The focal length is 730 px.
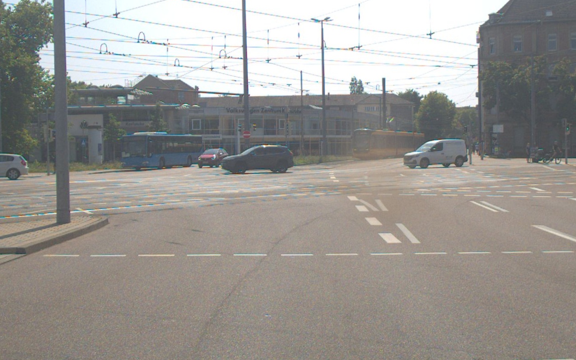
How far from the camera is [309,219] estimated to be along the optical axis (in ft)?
53.9

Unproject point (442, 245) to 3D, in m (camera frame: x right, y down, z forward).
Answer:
(2.60, 1.06, 12.38)

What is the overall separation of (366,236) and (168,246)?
3.73 m

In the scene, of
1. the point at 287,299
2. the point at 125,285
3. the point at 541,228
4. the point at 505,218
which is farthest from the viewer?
the point at 505,218

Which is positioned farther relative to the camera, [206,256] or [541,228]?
[541,228]

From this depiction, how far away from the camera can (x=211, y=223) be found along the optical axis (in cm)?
1560

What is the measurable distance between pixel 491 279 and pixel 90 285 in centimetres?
476

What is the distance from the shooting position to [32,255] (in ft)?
35.2

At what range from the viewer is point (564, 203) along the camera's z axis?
2049 centimetres

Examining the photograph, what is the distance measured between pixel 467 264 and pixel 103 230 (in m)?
7.15

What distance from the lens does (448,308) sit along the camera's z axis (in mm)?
7315

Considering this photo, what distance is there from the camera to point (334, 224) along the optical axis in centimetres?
1533

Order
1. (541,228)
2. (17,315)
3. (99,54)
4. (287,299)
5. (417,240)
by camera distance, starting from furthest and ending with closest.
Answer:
1. (99,54)
2. (541,228)
3. (417,240)
4. (287,299)
5. (17,315)

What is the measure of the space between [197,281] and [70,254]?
3.12 metres

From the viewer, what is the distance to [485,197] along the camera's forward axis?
2262 cm

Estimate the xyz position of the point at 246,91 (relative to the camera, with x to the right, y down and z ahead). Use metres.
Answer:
(-3.12, -6.40, 55.29)

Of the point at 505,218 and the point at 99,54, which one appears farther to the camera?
the point at 99,54

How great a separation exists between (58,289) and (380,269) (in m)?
4.11

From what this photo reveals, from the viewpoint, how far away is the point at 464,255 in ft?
36.2

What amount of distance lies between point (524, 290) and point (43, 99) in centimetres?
7629

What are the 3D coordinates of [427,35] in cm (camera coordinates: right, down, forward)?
(552, -547, 2882)

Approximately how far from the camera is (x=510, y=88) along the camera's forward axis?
7813 centimetres

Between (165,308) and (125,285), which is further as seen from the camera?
(125,285)
